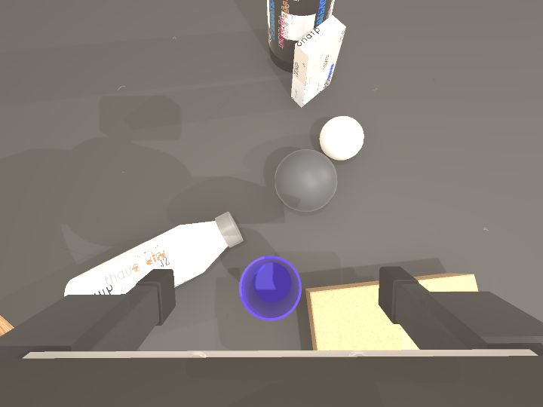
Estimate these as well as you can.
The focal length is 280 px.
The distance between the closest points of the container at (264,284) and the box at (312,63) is 6.4 inches.
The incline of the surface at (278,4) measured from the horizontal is 90 degrees.
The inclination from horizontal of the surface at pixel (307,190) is 34 degrees.
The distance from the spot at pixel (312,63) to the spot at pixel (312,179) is 4.0 inches.
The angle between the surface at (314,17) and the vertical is 0 degrees.
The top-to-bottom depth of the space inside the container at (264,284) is 2.7 inches.
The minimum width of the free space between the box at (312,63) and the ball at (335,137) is 1.5 inches.
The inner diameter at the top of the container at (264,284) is 1.6 inches.
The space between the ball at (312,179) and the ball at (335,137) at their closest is 0.4 inches.
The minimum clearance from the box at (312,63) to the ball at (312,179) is 2.5 inches.
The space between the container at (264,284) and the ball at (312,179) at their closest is 1.8 inches.
